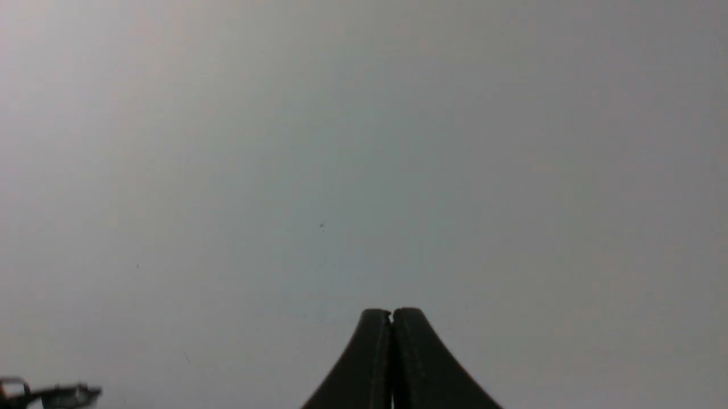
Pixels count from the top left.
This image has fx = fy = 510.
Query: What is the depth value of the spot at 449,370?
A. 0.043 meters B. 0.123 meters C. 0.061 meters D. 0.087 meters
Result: D
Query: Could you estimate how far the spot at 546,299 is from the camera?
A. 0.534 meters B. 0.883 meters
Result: A
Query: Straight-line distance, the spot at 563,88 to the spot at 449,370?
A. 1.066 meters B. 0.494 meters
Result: B
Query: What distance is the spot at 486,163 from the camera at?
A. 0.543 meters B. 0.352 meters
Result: A
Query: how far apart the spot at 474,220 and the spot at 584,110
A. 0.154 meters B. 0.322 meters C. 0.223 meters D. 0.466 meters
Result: A
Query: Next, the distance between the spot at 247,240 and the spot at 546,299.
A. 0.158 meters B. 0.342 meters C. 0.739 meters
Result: B
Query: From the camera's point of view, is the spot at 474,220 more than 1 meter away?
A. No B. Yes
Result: A
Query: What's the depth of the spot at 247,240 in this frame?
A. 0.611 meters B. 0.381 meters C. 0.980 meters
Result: A
